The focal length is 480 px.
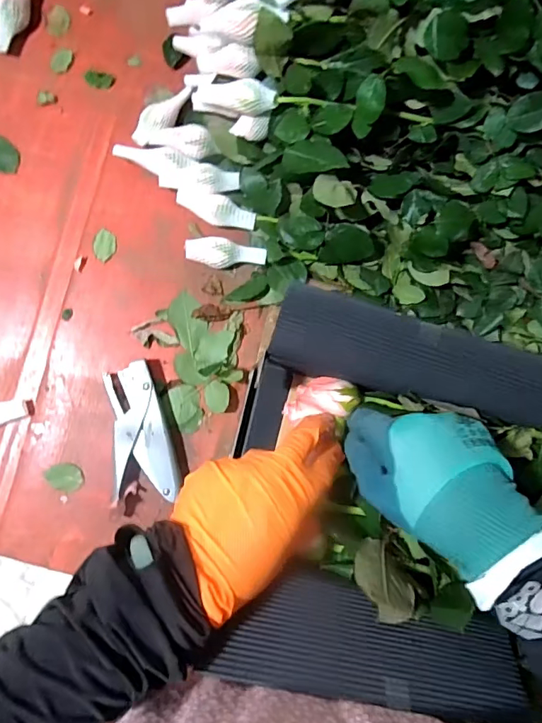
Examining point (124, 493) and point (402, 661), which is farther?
point (124, 493)

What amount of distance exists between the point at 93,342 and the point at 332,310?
0.982 ft

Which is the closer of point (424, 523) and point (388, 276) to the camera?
point (424, 523)

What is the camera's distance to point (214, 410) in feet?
1.678

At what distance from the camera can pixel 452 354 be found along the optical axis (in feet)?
1.063

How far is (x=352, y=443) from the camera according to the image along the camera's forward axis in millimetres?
372

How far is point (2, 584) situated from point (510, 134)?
3.556 feet

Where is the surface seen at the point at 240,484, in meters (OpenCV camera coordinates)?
(-0.019, 0.078, 0.302)

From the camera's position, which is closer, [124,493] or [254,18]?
[254,18]

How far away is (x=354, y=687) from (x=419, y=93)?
0.488 m

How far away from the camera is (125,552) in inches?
10.97

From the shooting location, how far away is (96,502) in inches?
19.64

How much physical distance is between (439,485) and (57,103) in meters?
0.548

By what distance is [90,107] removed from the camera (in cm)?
53.0

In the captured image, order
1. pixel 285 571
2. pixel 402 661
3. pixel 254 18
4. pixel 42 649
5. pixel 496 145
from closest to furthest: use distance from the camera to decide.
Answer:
1. pixel 42 649
2. pixel 402 661
3. pixel 285 571
4. pixel 254 18
5. pixel 496 145

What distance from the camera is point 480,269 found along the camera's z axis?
531 millimetres

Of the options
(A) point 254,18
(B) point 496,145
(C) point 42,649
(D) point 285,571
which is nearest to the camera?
(C) point 42,649

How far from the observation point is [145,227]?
1.730 ft

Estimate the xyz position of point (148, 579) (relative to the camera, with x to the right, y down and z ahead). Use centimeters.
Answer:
(-6.7, 11.8, 25.9)

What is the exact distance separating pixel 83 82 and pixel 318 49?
10.38 inches

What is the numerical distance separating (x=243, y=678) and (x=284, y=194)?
1.380 feet

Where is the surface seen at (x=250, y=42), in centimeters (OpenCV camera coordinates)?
(-1.9, -29.4, 43.9)

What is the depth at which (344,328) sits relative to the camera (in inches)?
13.04
